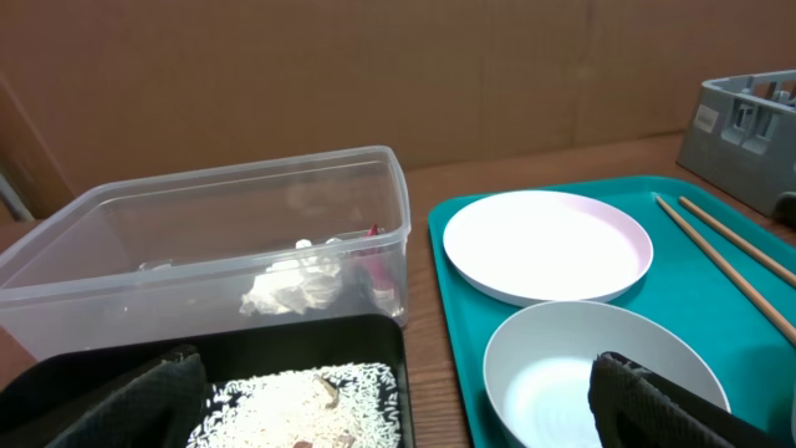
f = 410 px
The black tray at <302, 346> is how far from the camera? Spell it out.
Two hundred eighty-nine millimetres

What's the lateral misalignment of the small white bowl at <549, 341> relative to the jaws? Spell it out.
One hundred one millimetres right

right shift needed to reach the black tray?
No

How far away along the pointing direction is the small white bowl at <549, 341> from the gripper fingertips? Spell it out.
One hundred thirty-eight millimetres

